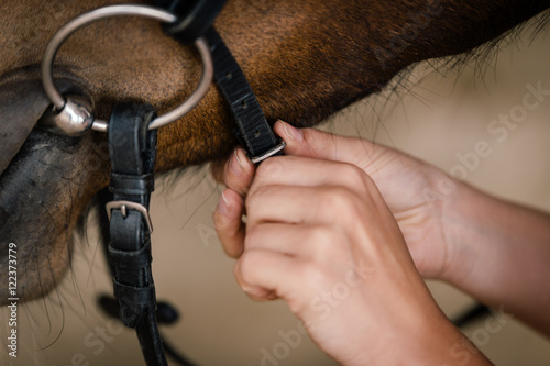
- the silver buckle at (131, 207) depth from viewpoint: 26.9 cm
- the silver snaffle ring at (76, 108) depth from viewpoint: 24.9 cm
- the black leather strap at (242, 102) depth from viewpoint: 27.0 cm
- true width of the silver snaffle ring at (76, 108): 7.1 cm
